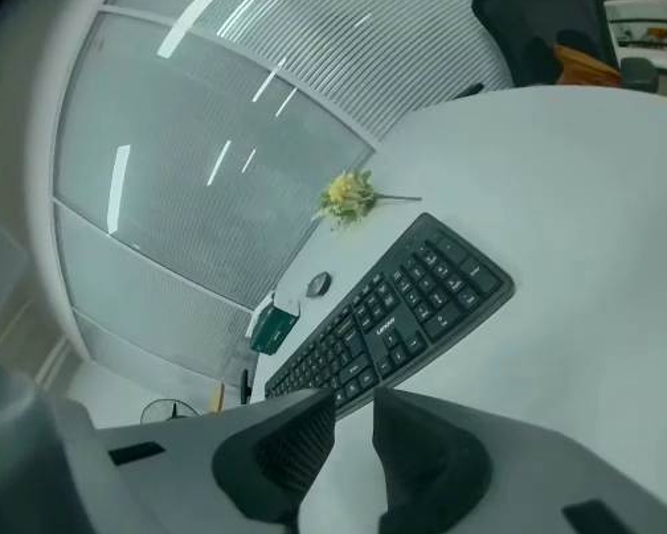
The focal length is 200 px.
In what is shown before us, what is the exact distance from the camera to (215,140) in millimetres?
658

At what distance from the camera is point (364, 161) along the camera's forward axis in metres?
0.738

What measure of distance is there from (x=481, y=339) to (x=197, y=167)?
3.249ft

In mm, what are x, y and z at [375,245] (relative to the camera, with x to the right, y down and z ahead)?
(73, -39, 346)

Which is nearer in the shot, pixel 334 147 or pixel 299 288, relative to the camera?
pixel 299 288

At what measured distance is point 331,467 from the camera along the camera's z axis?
0.524 feet

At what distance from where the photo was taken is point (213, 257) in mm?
917

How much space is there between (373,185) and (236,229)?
63.7 centimetres

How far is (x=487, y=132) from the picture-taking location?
227mm

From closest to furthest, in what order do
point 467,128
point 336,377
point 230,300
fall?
point 336,377 → point 467,128 → point 230,300

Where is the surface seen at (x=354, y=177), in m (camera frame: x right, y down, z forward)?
(0.045, -0.211, 0.455)

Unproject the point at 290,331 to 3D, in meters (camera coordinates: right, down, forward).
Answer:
(-0.111, 0.161, 0.488)

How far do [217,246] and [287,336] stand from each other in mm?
649

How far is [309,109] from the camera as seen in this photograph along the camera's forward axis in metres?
0.632

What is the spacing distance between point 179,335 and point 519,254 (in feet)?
5.525

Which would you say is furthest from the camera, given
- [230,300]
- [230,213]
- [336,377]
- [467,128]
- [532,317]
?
[230,300]

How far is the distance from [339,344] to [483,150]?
33.7cm

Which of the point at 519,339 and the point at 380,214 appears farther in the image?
the point at 380,214

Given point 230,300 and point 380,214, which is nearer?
point 380,214

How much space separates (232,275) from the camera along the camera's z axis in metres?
0.976

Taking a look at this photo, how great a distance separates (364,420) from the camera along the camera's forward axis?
0.166 meters

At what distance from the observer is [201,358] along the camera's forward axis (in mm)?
1317

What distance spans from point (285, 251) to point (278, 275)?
139 millimetres
